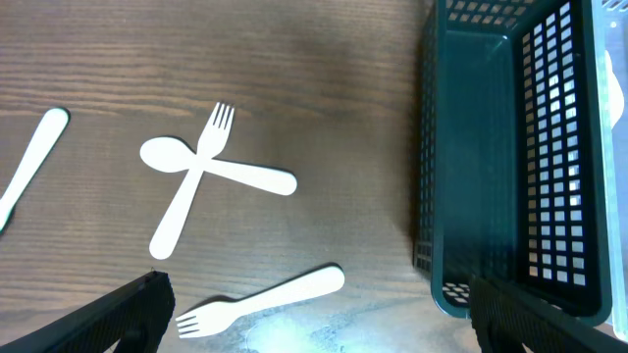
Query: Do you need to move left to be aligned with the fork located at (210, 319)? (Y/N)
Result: Y
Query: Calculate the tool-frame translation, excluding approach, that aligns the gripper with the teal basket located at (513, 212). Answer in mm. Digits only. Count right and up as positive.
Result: (+198, -99)
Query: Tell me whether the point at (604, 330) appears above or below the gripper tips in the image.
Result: below
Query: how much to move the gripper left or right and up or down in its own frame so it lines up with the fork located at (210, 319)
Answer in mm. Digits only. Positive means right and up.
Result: (-97, -174)
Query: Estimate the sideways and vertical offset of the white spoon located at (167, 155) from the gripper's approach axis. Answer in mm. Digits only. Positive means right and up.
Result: (-149, -48)
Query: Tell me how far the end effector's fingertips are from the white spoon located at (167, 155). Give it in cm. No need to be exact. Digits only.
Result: 27
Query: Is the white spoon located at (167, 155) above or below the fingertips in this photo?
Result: above
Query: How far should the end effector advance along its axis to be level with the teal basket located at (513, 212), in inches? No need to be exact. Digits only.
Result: 8
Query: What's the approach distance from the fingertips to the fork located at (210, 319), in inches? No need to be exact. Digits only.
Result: 5
